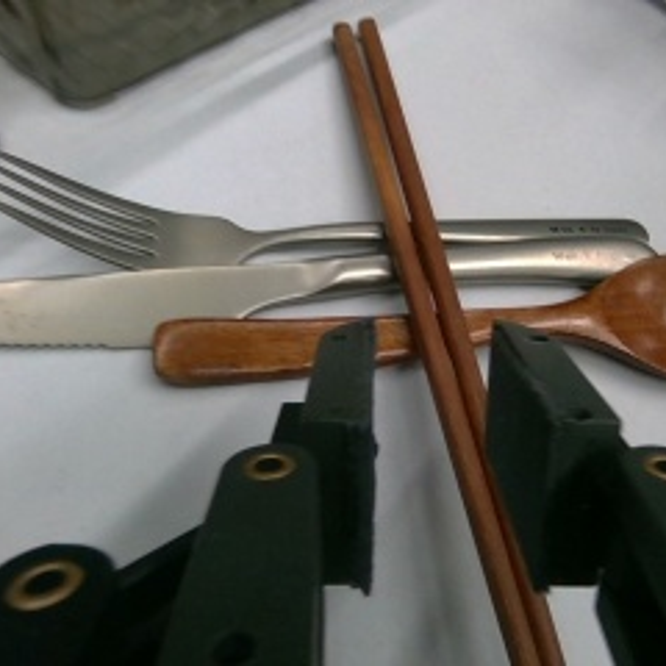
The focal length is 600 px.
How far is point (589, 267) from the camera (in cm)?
18.3
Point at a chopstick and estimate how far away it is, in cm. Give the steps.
Pixel: (417, 256)
Opposite edges: (421, 351), (467, 337)
Size in pixels = √((467 − 421)² + (351 − 337)²) = 48 px
Real size ≈ 1.2 cm
Distance = focal length × real size / size in pixels = 600 × 1.2 / 48 = 15.0 cm
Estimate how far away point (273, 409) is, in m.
0.146
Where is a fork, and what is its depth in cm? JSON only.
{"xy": [140, 237], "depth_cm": 16.2}
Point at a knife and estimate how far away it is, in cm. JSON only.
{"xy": [79, 312], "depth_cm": 14.7}
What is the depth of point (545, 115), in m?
0.236
